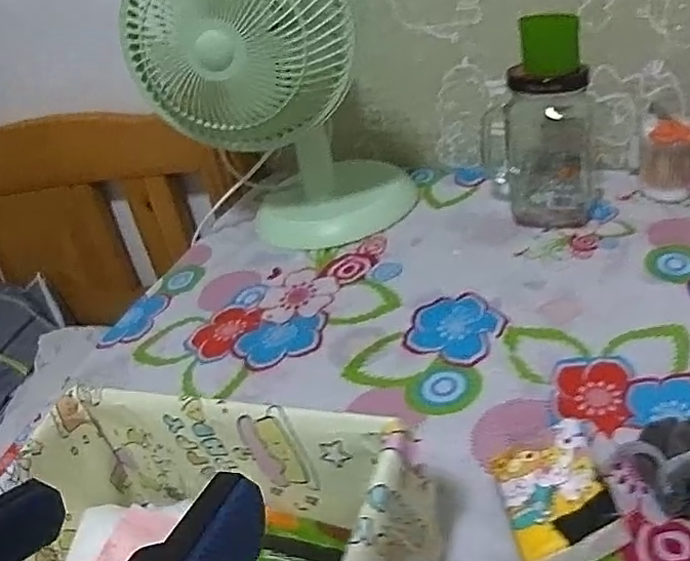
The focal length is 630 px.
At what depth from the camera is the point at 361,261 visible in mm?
567

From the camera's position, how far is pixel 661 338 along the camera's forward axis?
1.285 ft

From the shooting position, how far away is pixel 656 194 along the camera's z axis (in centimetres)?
55.5

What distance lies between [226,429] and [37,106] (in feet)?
2.766

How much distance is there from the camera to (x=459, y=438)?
0.364m

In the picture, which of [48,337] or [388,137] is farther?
[48,337]

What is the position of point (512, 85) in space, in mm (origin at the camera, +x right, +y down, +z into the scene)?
(135, -166, 501)

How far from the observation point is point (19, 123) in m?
0.905

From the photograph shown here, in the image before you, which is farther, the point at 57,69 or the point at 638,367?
the point at 57,69

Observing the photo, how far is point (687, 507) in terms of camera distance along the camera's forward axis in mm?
260

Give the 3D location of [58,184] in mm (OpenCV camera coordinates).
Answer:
(-466, -152, 932)

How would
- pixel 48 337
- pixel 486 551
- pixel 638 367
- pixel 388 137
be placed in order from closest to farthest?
pixel 486 551
pixel 638 367
pixel 388 137
pixel 48 337

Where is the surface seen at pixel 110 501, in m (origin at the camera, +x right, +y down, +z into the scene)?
(-0.140, 0.121, 0.329)

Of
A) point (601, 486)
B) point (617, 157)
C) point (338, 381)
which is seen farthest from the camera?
point (617, 157)

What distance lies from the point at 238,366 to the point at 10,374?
2.046 feet

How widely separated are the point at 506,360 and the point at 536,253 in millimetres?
141

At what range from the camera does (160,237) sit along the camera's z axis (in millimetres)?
911

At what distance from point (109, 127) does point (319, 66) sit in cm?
46.8

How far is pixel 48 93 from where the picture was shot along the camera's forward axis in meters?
0.888

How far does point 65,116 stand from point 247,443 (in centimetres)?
76.8

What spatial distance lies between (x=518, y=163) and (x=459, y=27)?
0.194 meters

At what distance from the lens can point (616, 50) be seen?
1.860 ft

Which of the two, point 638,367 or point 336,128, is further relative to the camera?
point 336,128
